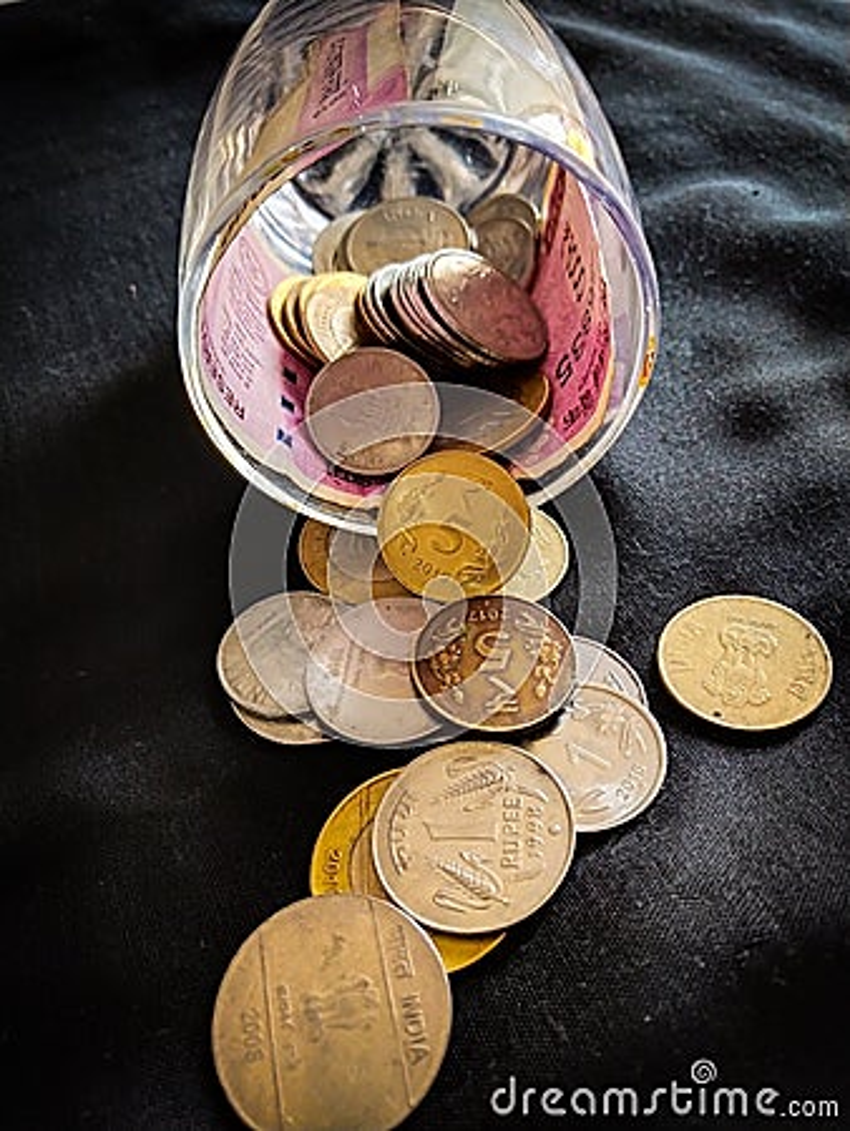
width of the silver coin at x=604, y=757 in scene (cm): 2
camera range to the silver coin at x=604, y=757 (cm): 35
